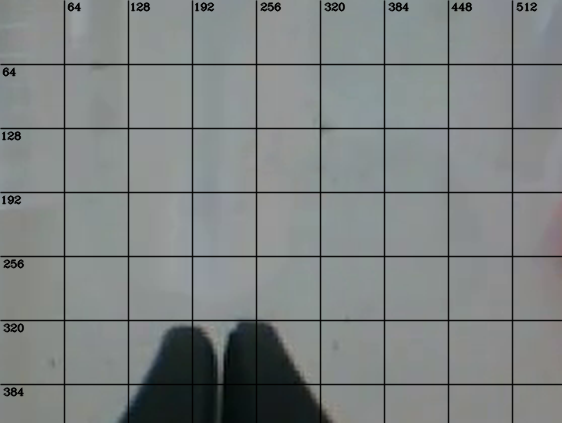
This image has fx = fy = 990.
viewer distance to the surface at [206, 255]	18 centimeters
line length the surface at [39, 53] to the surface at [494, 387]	10 centimeters
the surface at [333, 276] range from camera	18 centimeters
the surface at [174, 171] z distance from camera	17 centimeters
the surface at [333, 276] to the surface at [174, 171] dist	3 centimeters
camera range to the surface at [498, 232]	18 centimeters
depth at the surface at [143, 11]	16 centimeters
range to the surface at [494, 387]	19 centimeters
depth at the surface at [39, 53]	16 centimeters
